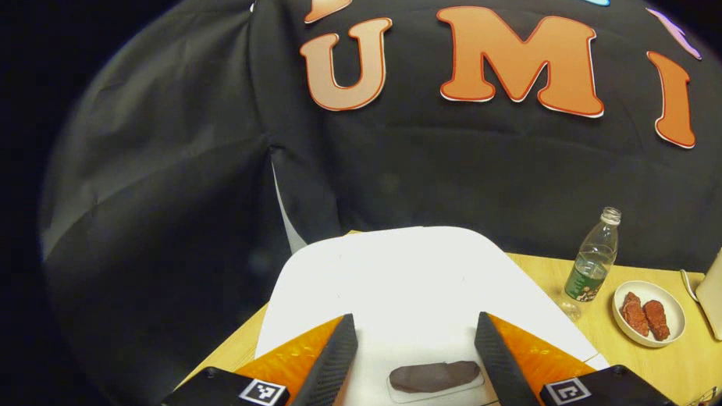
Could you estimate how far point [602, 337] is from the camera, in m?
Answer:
The camera is separated from point [602, 337] by 0.192 m.
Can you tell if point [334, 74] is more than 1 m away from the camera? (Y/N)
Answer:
N
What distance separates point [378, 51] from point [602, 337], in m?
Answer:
The straight-line distance between point [378, 51] and point [602, 337] is 0.822 m.
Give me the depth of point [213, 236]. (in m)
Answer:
The distance between the lens and point [213, 236] is 0.689 m.
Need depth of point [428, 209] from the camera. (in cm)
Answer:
The distance from the camera to point [428, 209] is 64.0 cm.
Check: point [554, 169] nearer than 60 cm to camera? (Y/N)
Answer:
Y
